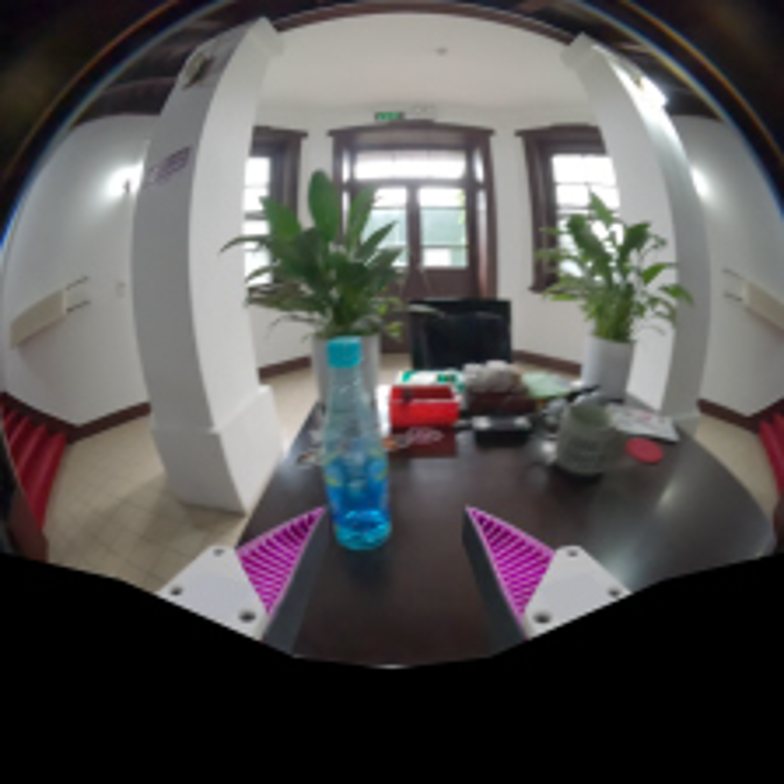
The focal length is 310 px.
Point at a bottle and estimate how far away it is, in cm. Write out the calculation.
Pixel: (355, 449)
Edge pixels: (325, 444), (384, 441)
Apparent size = sqrt((384 - 325)**2 + (444 - 441)**2) = 59 px
Real size ~ 5.8 cm
Depth = focal length * real size / apparent size = 310 * 5.8 / 59 = 30.5 cm
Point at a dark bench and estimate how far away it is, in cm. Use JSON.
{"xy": [421, 561], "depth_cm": 31.3}
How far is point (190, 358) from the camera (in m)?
1.057
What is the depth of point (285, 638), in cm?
6.3
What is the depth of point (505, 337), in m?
1.109
